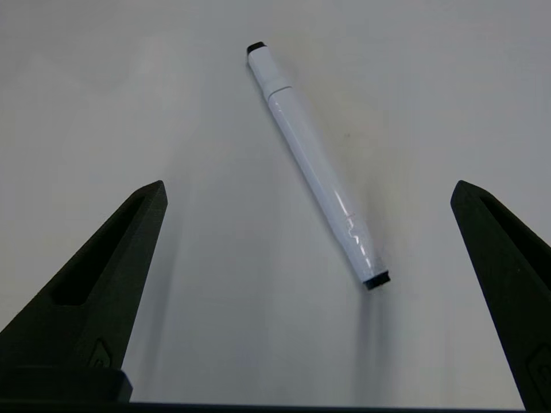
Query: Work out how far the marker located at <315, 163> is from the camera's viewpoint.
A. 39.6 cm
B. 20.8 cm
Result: B.
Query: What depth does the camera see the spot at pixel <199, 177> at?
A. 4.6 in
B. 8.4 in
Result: B.
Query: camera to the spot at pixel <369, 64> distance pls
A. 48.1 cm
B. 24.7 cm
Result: B.
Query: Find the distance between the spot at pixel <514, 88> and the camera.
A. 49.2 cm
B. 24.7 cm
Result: B.
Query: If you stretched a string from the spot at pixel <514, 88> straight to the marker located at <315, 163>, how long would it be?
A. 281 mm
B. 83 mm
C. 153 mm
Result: C.
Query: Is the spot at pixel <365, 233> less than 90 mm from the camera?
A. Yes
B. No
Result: B.
